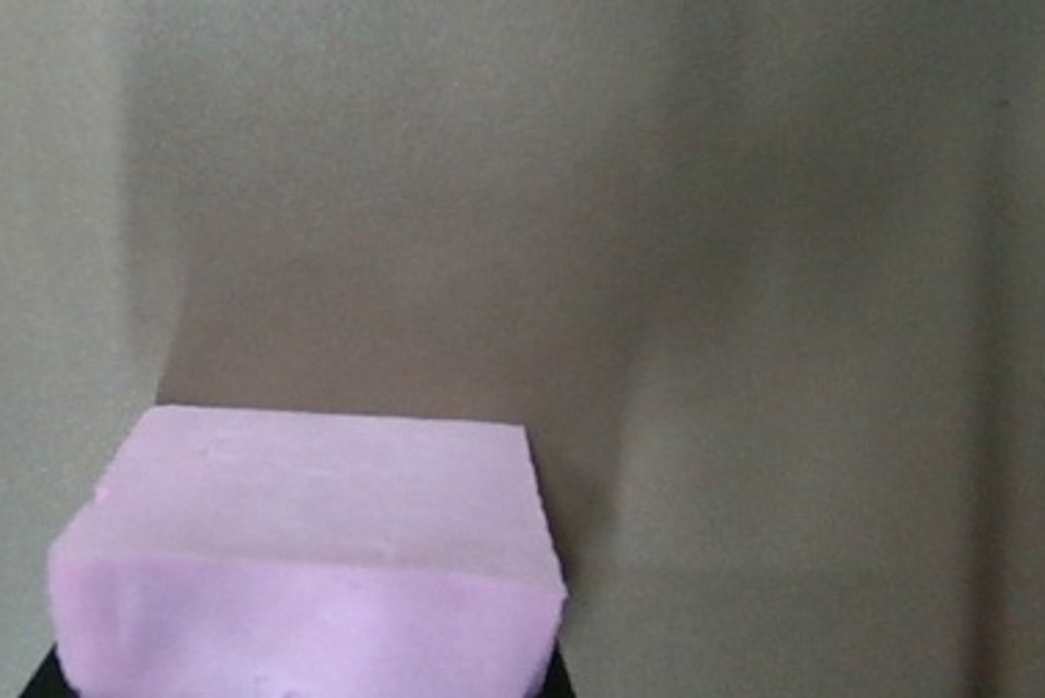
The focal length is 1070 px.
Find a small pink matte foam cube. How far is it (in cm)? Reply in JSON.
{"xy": [304, 602], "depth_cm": 12.6}
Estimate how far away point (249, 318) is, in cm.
17.8
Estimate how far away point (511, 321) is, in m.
0.175
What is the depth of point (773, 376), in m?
0.174
